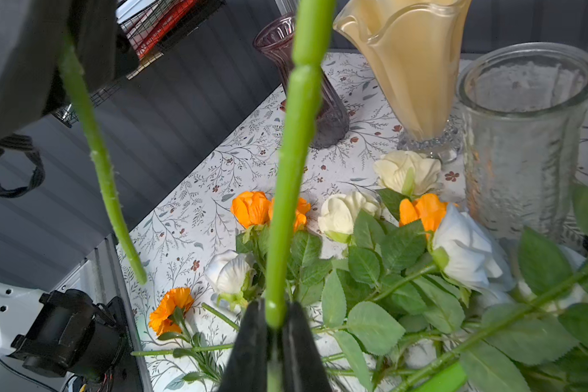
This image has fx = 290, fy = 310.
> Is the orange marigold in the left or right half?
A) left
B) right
A
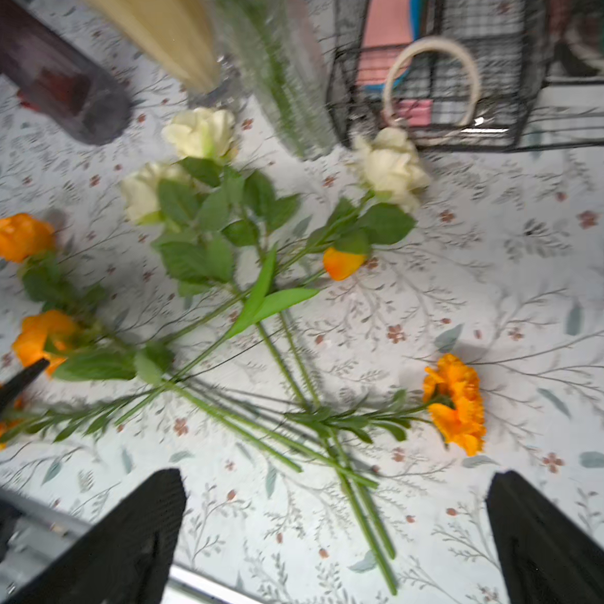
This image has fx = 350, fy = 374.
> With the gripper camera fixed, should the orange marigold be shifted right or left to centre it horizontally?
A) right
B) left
B
